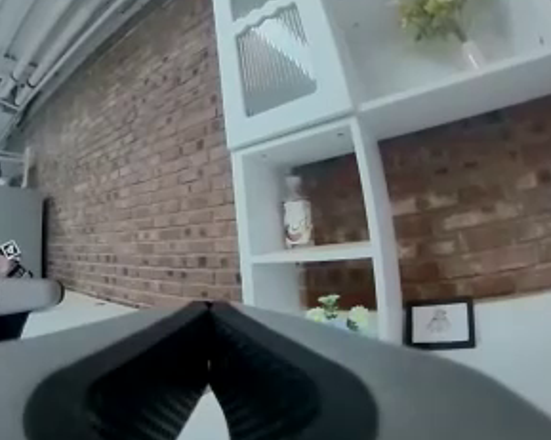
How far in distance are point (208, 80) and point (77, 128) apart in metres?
1.304

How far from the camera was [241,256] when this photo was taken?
25.88 inches

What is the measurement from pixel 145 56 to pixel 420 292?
164.9cm

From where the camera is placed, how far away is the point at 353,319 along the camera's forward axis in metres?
0.444

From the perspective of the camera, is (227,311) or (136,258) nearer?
(227,311)

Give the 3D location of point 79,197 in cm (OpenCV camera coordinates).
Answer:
(-128.9, -10.7, 164.5)

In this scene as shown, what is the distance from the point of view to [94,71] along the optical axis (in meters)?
1.629

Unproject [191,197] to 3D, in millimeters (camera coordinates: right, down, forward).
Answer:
(-339, -87, 1148)

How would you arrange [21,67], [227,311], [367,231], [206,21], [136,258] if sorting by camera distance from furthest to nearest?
[21,67]
[136,258]
[206,21]
[367,231]
[227,311]

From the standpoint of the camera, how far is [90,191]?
5.136 ft

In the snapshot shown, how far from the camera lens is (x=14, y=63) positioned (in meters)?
1.859

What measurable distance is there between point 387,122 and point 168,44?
1.215m

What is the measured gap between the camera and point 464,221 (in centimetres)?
71.9

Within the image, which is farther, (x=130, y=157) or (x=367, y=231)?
(x=130, y=157)

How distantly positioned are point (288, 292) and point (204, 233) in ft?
1.534

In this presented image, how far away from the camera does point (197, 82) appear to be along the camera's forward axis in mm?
1138

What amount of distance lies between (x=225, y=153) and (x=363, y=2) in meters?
0.688

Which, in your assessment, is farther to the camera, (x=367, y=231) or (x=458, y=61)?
(x=367, y=231)

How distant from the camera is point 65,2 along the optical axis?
1125mm

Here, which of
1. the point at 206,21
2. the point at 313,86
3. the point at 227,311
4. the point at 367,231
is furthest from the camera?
the point at 206,21

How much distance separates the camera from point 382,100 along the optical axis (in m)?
0.506

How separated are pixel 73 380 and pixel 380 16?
0.862m

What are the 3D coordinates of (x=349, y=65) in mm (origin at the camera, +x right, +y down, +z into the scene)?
(182, -340, 604)
